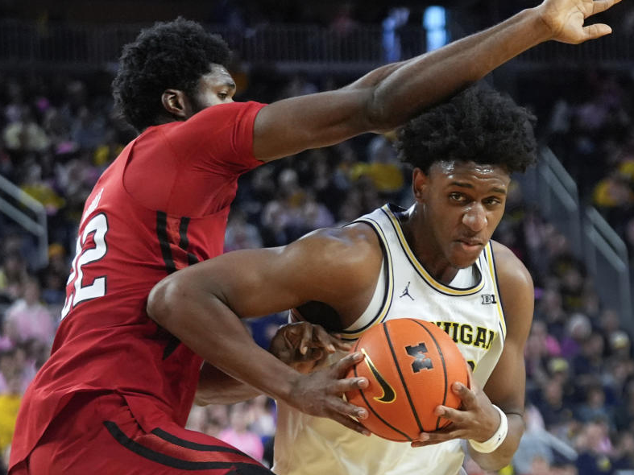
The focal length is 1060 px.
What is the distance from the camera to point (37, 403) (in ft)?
10.4

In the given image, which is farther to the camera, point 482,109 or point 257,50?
point 257,50

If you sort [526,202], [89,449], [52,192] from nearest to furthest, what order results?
1. [89,449]
2. [52,192]
3. [526,202]

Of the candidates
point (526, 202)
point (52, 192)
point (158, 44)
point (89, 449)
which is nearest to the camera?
point (89, 449)

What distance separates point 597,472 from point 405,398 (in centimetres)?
676

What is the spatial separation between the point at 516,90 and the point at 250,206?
20.3 feet

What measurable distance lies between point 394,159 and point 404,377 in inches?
445

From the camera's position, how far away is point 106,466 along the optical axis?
299cm

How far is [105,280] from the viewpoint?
326cm

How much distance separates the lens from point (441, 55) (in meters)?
3.22

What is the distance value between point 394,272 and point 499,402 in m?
0.76

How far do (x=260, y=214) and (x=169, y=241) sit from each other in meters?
9.06

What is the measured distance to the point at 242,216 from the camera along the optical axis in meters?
11.5

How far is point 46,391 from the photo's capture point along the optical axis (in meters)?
3.17

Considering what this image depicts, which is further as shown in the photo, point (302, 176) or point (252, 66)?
point (252, 66)

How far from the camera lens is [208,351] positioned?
3.14 meters

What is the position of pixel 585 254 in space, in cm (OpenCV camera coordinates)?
(353, 23, 1386)

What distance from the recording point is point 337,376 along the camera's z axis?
9.81 ft

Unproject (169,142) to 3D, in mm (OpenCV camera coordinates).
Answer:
(-464, -298, 3331)

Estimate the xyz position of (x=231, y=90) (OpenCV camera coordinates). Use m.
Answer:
(-0.31, -0.53, 3.85)

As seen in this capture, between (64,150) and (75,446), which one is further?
(64,150)

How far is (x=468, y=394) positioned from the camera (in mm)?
2992

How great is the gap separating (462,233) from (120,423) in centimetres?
121
